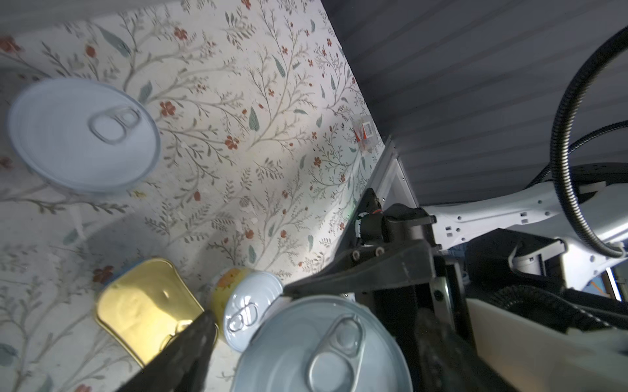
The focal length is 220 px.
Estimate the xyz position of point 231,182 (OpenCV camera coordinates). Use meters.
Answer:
(-0.107, -0.016, 0.285)

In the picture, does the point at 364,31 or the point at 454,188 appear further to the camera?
the point at 454,188

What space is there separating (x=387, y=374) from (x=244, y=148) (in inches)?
10.93

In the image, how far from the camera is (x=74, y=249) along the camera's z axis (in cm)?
18.2

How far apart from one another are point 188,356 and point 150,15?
0.314m

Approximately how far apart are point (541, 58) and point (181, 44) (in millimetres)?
602

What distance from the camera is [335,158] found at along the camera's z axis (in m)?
0.447

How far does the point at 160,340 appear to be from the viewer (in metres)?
0.179

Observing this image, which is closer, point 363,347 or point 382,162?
point 363,347

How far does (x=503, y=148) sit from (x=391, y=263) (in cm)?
60.7

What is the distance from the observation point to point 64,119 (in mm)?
145

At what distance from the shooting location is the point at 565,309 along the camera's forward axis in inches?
5.53

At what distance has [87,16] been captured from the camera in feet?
0.651

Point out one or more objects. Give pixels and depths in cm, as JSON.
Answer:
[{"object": "gold-topped oblong tin", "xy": [142, 305], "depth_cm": 17.3}, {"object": "yellow-label can", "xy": [244, 305], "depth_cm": 22.1}, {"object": "floral mat", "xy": [237, 102], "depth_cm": 30.3}, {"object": "lone pull-tab can", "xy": [81, 135], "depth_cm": 15.0}, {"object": "pink-label can", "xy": [323, 349], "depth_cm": 9.1}]

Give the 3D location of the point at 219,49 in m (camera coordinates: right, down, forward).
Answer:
(-0.125, -0.181, 0.290)

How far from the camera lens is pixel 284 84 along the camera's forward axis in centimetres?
36.8

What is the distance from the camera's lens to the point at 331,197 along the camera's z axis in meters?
0.425

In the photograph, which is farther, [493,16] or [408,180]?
[408,180]
